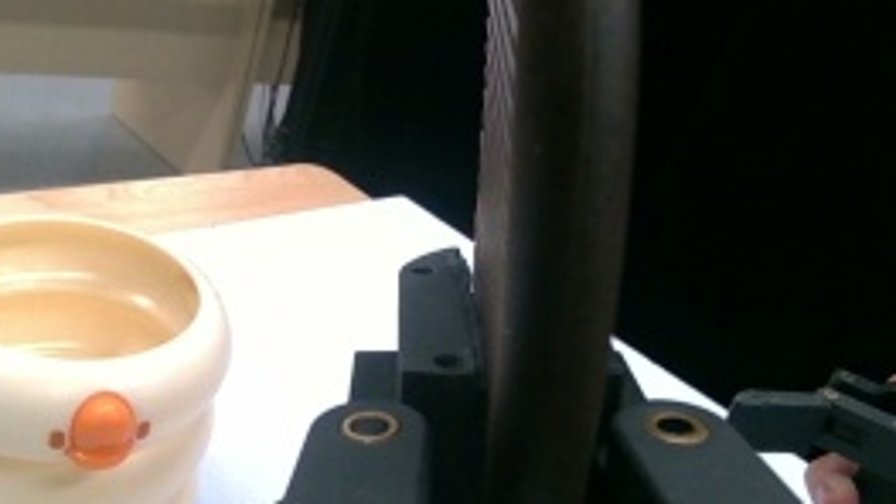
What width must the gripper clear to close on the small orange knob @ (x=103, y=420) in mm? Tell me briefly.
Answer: Close to 16 mm.
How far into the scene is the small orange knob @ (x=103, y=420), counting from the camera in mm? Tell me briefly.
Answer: Approximately 198 mm.
